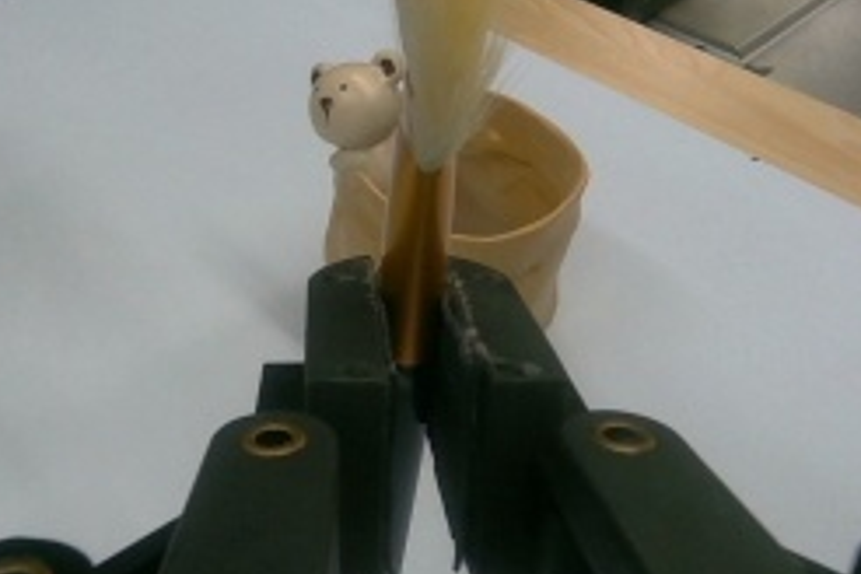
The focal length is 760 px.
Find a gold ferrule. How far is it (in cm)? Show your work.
Location: (418, 204)
Endpoints: (400, 365), (425, 174)
Size in the image = √((425 - 400)² + (365 - 174)²) = 193 px
Actual size ≈ 2.5 cm
Distance = focal length × actual size / size in the image = 760 × 2.5 / 193 = 9.8 cm
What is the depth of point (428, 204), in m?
0.095
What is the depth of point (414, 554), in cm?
23.4
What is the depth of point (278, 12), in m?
0.445
